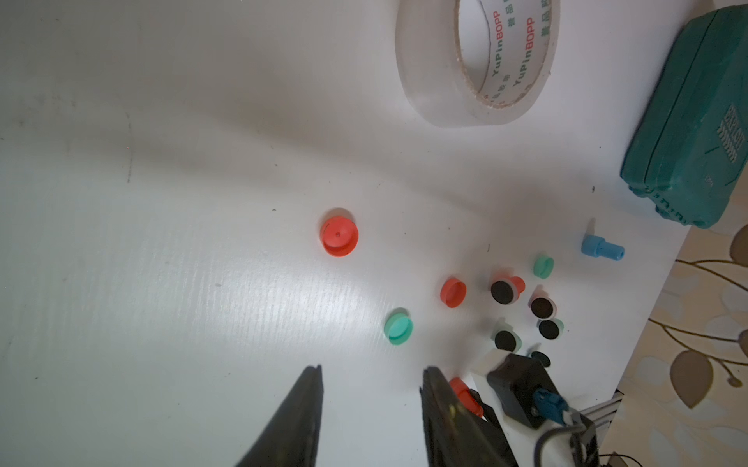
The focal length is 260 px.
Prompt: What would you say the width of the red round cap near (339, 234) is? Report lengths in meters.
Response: 0.026 m

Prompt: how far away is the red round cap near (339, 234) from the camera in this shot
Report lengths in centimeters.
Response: 18.4 cm

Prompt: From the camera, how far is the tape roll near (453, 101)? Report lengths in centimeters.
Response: 15.5 cm

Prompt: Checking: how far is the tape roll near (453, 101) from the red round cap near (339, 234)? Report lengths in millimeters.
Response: 107 mm

